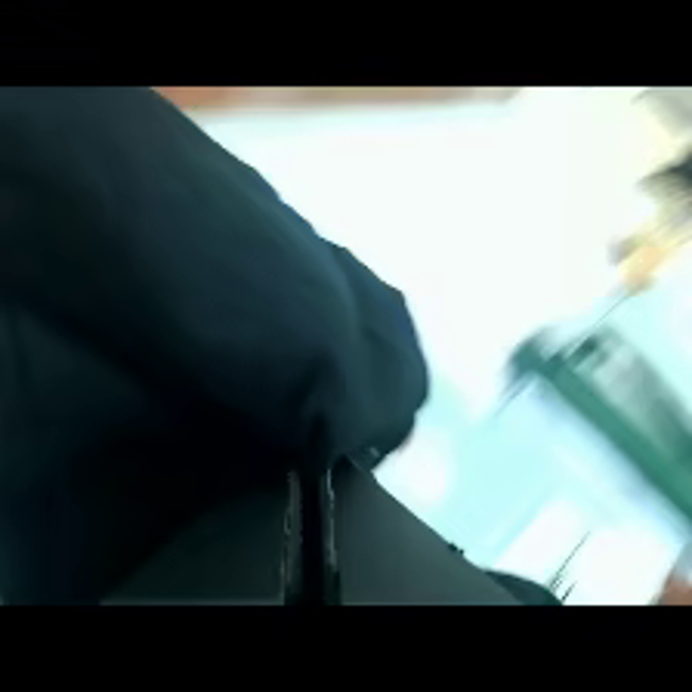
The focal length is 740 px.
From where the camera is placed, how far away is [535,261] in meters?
1.153

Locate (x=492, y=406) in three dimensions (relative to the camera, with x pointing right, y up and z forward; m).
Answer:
(0.204, -0.058, 0.892)

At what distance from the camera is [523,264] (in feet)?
3.699

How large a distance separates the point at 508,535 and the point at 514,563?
0.102 ft

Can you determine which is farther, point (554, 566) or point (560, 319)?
point (560, 319)

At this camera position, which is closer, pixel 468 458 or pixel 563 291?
pixel 468 458

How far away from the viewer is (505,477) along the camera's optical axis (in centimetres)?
82.2

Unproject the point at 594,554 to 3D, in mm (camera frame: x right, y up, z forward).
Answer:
(303, -219, 827)

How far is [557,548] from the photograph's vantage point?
0.796 meters

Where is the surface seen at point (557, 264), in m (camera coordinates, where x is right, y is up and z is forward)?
(0.375, 0.150, 1.186)

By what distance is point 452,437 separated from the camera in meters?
0.813

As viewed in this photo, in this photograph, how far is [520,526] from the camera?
78.5 cm

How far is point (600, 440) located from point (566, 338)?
0.555 ft

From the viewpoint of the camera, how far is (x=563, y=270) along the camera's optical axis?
3.896 ft

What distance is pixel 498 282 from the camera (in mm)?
1065

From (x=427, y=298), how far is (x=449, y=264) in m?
0.096

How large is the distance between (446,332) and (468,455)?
18.1 cm

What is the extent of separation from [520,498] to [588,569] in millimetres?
104

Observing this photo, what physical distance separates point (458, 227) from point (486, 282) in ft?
0.302

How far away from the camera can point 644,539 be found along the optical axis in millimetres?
897
